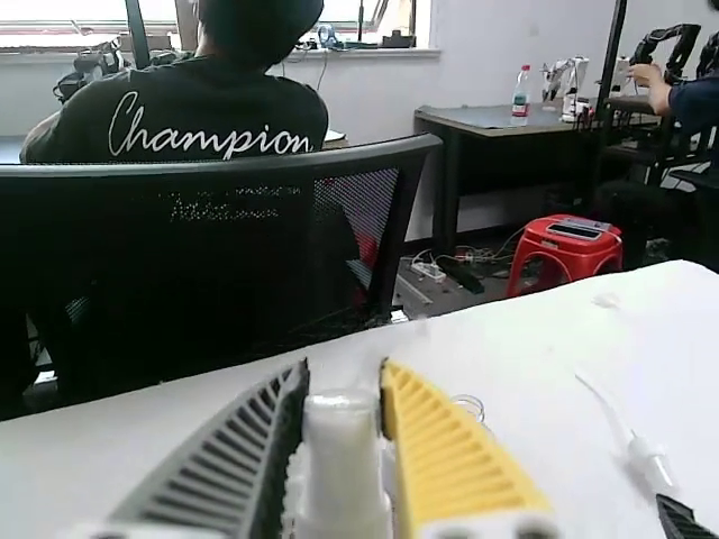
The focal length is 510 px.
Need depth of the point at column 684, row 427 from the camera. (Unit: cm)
Its depth is about 39.2 cm.
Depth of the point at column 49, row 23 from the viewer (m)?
The camera is 1.658 m from the point at column 49, row 23.
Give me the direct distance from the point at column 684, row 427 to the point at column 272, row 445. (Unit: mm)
Close to 407 mm.
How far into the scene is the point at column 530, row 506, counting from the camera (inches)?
About 3.2 in from the camera.
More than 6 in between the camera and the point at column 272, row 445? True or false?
False.
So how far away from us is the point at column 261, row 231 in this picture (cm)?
About 52.4 cm from the camera.
